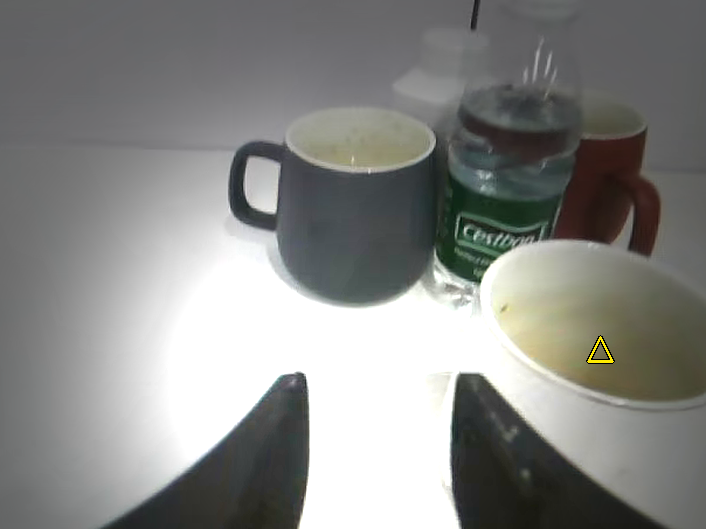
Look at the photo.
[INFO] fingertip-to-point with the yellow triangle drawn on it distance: 15 cm.
